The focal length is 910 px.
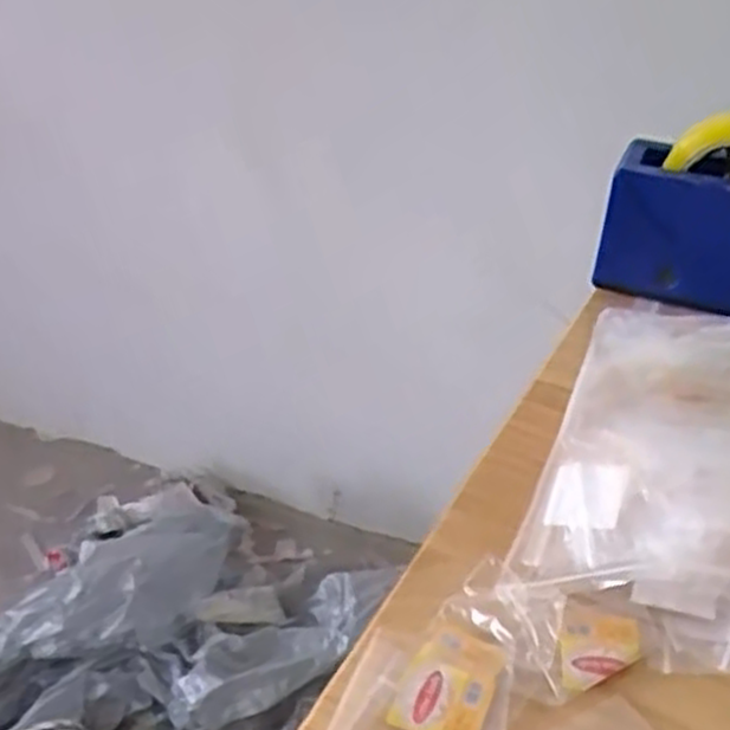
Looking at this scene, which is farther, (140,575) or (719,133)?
(140,575)

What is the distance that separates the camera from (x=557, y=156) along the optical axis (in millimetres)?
1229

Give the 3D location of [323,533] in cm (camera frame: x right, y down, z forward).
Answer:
(-5.5, 22.3, 119.4)

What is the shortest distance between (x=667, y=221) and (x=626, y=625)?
1.078ft

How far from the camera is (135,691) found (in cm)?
95.1

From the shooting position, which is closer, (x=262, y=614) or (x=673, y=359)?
(x=673, y=359)

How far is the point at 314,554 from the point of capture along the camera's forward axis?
1.19 meters

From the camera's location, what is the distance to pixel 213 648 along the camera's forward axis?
3.060 ft

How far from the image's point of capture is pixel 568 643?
435mm

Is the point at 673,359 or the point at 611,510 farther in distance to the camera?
the point at 673,359

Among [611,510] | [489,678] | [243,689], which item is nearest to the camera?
[489,678]

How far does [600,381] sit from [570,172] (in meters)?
0.77

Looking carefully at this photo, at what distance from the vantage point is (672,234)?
0.67 m

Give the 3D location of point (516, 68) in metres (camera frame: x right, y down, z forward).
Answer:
(0.170, -0.329, 1.055)

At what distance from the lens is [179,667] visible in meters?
0.97

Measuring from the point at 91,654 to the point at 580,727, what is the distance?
693mm

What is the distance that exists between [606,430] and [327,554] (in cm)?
71.6

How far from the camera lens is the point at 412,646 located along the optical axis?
0.45 meters

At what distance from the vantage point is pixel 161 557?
998 millimetres

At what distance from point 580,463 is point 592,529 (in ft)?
0.15

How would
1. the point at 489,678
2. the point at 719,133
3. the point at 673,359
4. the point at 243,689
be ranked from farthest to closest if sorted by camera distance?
1. the point at 243,689
2. the point at 719,133
3. the point at 673,359
4. the point at 489,678

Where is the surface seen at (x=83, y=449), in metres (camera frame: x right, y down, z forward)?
(-0.407, 0.124, 1.337)

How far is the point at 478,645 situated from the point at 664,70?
921 millimetres
